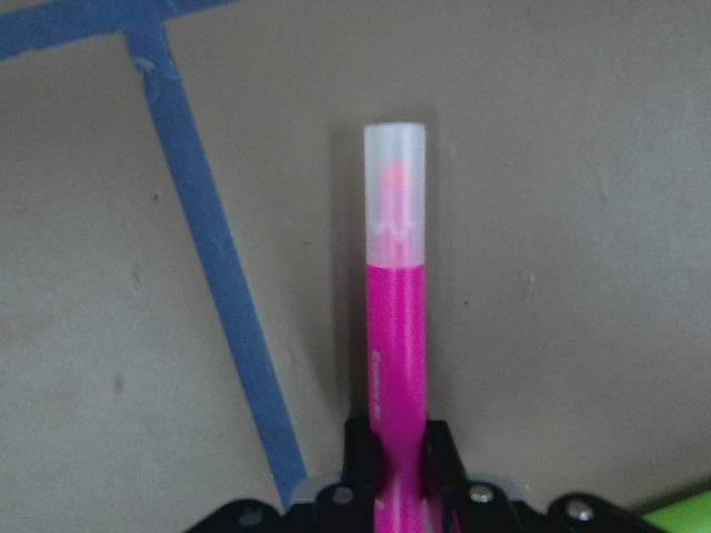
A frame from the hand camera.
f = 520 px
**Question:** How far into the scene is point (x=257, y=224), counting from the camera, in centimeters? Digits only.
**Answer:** 13.9

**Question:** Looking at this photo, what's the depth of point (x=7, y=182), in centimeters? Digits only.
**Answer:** 13.1

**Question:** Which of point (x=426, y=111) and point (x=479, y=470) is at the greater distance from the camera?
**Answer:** point (x=479, y=470)

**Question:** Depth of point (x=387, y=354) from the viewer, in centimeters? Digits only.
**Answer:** 13.5

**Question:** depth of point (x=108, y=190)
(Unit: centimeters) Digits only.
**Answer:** 13.4

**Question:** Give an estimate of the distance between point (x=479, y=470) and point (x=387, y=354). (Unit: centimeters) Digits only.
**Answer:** 5.7

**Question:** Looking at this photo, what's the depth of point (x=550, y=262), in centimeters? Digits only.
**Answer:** 15.0

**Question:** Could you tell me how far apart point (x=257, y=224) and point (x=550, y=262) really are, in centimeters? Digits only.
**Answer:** 8.4

